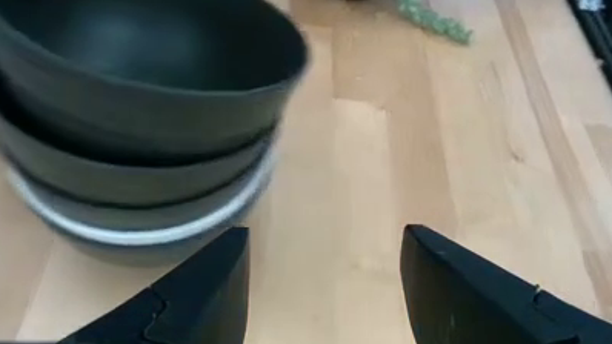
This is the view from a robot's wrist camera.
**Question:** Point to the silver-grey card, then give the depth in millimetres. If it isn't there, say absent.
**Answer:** absent

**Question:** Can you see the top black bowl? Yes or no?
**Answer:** yes

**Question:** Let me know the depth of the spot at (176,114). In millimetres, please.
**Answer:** 189 mm

